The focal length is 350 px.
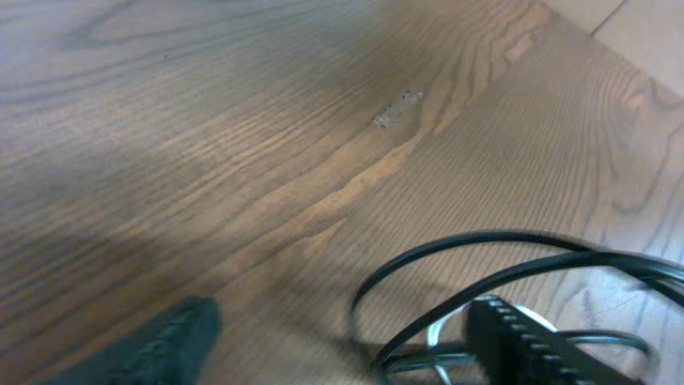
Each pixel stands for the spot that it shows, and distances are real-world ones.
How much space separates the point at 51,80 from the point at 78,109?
0.032 m

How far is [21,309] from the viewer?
0.553ft

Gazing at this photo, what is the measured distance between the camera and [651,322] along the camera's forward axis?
290 mm

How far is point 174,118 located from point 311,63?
0.143m

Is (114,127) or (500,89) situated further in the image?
(500,89)

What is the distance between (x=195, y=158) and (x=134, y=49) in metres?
0.119

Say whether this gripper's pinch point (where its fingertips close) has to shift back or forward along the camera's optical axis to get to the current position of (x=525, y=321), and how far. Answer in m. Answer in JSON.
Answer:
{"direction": "back", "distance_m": 0.017}

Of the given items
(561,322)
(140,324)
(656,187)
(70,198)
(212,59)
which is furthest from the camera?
(656,187)

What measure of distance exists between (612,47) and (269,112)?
2.156 feet

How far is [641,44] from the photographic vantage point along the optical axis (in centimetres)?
58.2

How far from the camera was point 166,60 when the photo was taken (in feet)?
0.926

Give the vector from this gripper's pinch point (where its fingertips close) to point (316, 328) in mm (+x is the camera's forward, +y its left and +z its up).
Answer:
(111, 16, -47)

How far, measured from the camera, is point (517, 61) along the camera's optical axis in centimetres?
47.4

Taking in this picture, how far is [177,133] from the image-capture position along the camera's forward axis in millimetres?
249

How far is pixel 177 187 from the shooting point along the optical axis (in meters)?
0.227

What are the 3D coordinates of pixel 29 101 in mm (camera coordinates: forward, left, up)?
(228, 209, 61)

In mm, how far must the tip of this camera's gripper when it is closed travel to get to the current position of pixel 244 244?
140

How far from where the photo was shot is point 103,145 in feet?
0.743

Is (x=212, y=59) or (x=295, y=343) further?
(x=212, y=59)

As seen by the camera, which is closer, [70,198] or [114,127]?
[70,198]

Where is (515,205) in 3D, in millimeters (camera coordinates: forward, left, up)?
(316, -156, -12)

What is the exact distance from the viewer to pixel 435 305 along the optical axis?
23.8 centimetres

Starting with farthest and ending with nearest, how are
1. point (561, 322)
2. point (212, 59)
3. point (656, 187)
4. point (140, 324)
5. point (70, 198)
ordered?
point (656, 187) → point (212, 59) → point (561, 322) → point (70, 198) → point (140, 324)

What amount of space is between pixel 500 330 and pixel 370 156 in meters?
0.220

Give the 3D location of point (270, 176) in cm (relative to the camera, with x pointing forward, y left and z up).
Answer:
(25.3, 5.4, 1.2)

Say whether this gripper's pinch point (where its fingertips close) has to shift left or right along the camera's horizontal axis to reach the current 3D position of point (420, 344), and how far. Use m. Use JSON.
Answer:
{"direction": "right", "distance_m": 0.049}

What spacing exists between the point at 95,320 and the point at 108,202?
0.228 feet
